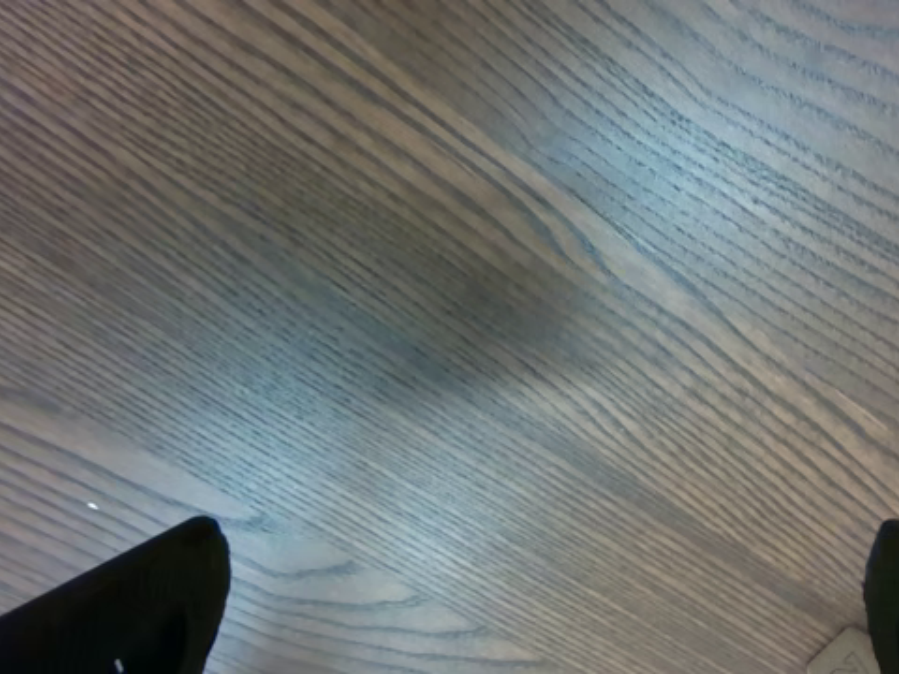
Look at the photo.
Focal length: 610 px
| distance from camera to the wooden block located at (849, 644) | 269 millimetres |
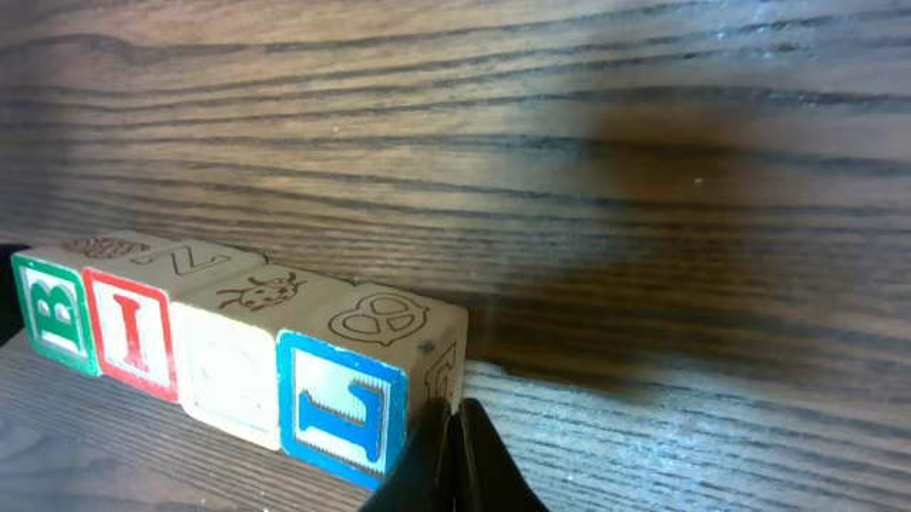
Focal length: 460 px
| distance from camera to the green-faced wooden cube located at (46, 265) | 116 millimetres |
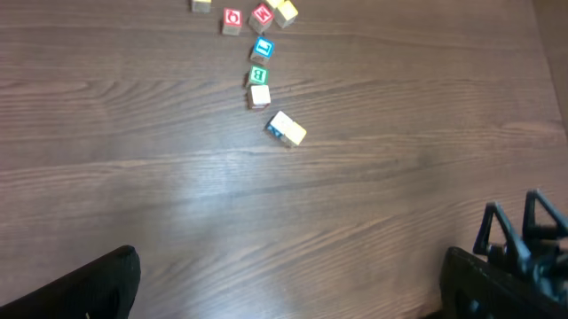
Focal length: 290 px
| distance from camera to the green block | 484 millimetres |
